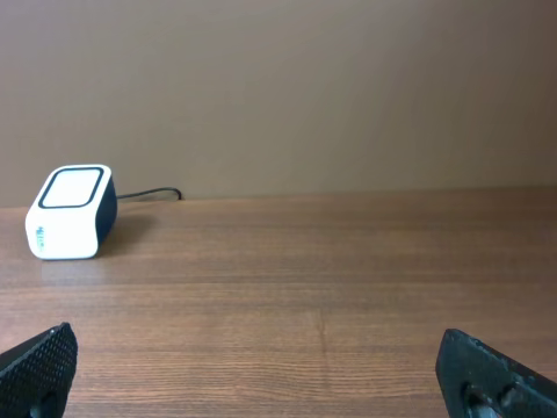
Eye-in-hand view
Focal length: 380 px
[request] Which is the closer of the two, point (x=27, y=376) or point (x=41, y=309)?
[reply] point (x=27, y=376)
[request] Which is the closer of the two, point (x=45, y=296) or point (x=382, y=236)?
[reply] point (x=45, y=296)
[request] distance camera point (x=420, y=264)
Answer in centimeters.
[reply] around 45.2 cm
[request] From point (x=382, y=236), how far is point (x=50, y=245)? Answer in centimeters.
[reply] around 43.0 cm
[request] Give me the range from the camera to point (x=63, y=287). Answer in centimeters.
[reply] around 41.8 cm
